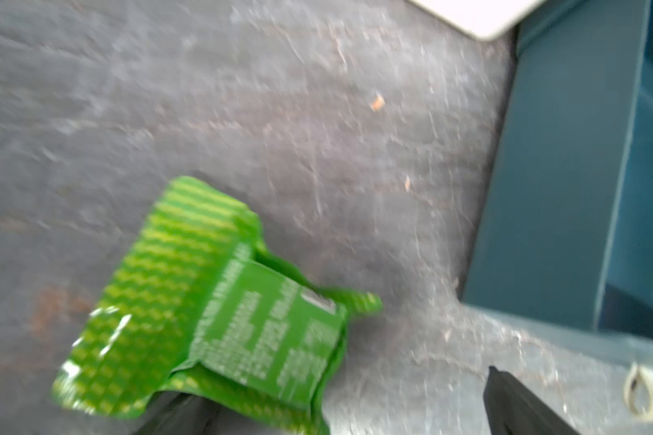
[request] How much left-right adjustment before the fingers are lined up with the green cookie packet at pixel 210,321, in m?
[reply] 0.042 left
